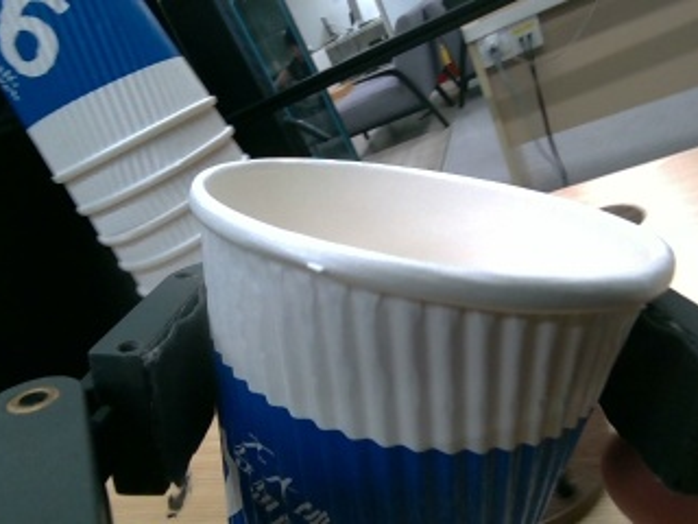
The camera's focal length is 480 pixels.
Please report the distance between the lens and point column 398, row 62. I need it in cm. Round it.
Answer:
331 cm
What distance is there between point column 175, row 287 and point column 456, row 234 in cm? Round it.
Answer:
6 cm
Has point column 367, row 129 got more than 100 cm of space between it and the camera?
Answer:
Yes
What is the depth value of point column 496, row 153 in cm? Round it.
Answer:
243 cm
